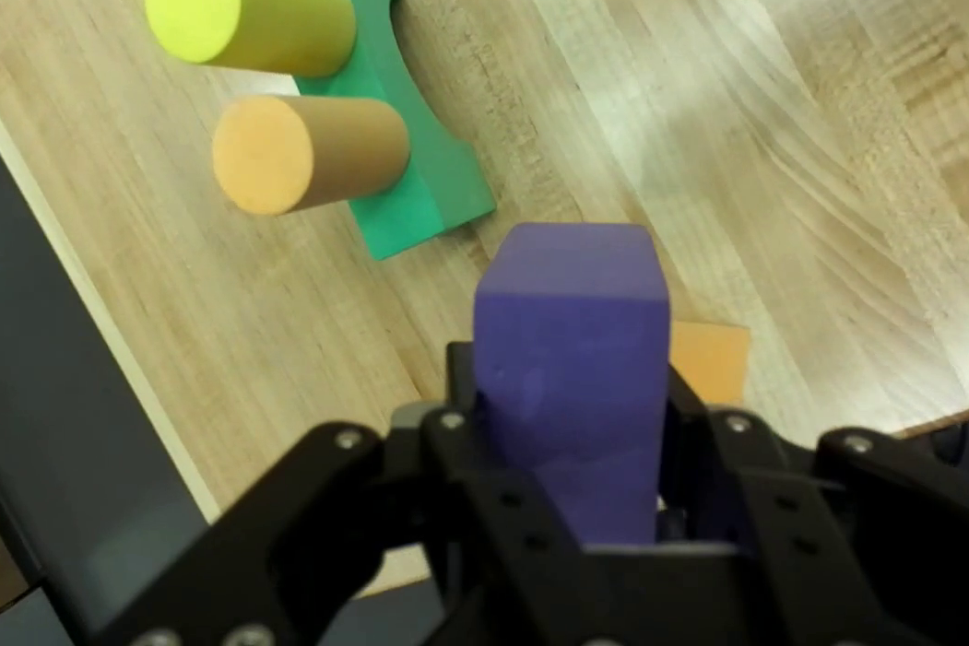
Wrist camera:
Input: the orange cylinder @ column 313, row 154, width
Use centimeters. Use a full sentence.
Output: The width across the orange cylinder @ column 313, row 154 works out to 3.5 centimeters.
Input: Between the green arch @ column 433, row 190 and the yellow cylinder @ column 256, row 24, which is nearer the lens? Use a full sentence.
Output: Of the yellow cylinder @ column 256, row 24 and the green arch @ column 433, row 190, the camera is closer to the yellow cylinder.
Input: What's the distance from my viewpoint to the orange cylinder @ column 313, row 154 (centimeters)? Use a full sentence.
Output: The z-distance from the camera to the orange cylinder @ column 313, row 154 is 20.7 centimeters.
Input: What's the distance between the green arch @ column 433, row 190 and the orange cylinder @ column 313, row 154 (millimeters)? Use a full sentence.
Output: Measured in 3D, the distance from the green arch @ column 433, row 190 to the orange cylinder @ column 313, row 154 is 84 millimeters.
